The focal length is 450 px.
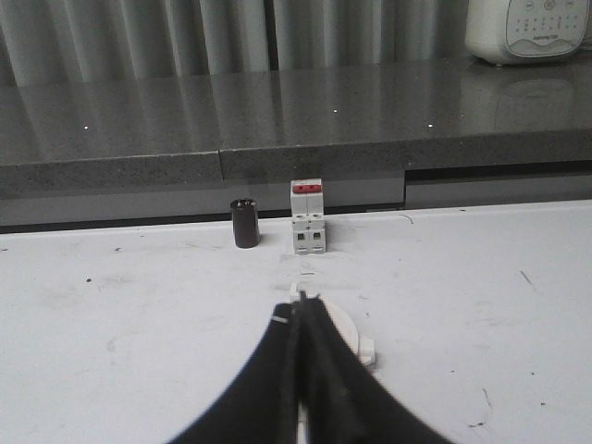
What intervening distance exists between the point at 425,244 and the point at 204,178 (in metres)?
0.276

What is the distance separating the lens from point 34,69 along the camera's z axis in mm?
1175

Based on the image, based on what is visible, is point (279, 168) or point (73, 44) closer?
point (279, 168)

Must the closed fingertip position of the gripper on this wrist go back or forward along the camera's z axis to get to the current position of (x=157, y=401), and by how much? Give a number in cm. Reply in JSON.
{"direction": "forward", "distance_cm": 21.9}

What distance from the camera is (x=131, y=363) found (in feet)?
1.223

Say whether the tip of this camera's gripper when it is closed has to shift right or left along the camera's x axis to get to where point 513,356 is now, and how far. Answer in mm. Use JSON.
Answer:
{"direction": "right", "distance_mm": 164}

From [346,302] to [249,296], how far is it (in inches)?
3.73

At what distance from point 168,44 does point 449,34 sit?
2.319 ft

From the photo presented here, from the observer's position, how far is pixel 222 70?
3.818ft

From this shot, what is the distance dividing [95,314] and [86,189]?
0.700 feet

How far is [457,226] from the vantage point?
53.7 centimetres

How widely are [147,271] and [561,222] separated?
471mm

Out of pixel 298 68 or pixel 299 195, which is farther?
pixel 298 68

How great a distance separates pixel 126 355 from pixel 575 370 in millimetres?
346

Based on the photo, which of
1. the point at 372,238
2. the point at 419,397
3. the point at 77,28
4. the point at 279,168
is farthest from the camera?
the point at 77,28

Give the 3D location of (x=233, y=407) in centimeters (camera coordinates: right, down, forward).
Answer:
(-0.9, 3.0, 7.0)

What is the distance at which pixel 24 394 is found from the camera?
349 millimetres

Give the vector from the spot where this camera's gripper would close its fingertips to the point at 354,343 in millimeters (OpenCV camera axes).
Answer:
(44, 69, 233)

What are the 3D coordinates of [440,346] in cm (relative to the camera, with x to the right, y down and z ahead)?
(11.7, 10.7, 36.3)

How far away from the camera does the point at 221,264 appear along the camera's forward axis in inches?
19.72

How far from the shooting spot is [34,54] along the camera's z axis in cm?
116.4

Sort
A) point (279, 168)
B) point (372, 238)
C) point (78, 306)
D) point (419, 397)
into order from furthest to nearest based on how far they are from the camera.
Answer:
point (279, 168), point (372, 238), point (78, 306), point (419, 397)

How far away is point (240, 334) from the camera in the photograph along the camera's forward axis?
39.4cm

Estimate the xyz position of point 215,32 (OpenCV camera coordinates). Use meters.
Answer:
(-0.191, -0.438, 1.124)

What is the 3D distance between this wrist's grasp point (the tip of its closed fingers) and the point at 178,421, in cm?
24.5

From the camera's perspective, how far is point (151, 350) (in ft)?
1.263
